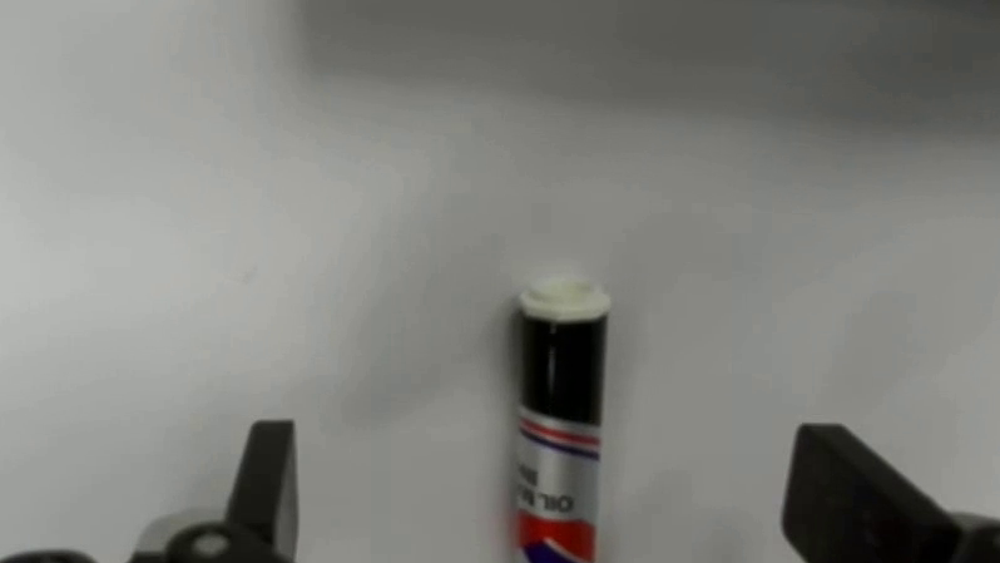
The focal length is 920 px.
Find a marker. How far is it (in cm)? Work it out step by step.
Pixel: (563, 304)
Opposite edges: (517, 464), (598, 467)
Apparent span = √((598 - 517)² + (467 - 464)²) = 81 px
Physical span ≈ 1.5 cm
Depth = focal length · physical span / apparent span = 920 · 1.5 / 81 = 17.0 cm
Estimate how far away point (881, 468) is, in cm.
13.8
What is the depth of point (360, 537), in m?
0.193
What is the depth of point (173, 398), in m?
0.181
